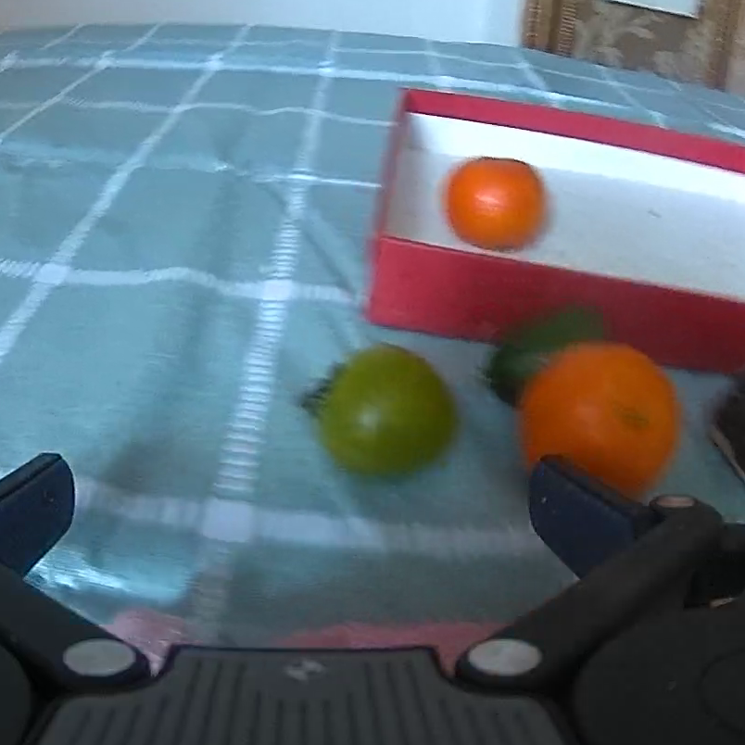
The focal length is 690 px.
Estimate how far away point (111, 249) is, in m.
0.268
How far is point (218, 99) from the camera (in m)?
0.444
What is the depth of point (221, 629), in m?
0.134
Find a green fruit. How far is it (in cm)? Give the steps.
Position in the image: (385, 414)
Opposite edges: (330, 455), (437, 374)
Apparent size = sqrt((437 - 330)^2 + (455 - 374)^2) = 134 px
Physical size: about 3.3 cm
Depth = focal length * physical size / apparent size = 690 * 3.3 / 134 = 17.0 cm
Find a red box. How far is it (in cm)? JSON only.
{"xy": [704, 246], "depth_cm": 29.7}
